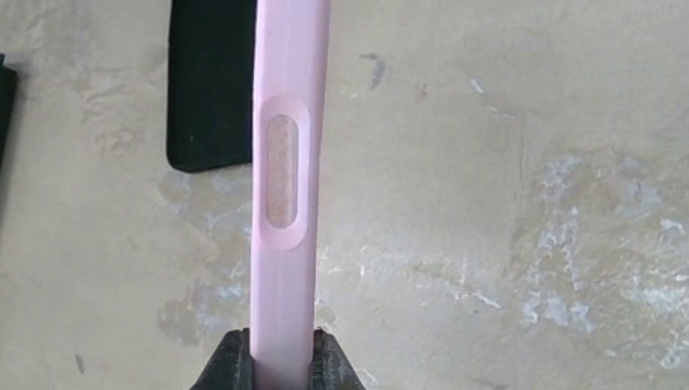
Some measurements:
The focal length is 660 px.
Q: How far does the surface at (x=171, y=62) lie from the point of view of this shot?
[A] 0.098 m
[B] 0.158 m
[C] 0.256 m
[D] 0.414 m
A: [D]
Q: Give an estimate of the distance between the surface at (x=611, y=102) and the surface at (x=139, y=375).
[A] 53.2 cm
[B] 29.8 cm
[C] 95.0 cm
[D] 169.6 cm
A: [B]
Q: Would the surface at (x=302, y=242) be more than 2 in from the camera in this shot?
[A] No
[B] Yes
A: [B]
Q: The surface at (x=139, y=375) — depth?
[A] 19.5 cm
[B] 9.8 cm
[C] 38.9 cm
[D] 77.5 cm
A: [C]
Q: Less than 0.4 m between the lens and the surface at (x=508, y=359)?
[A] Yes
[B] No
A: [A]
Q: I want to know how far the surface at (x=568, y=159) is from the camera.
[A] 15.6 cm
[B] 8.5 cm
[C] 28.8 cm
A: [C]
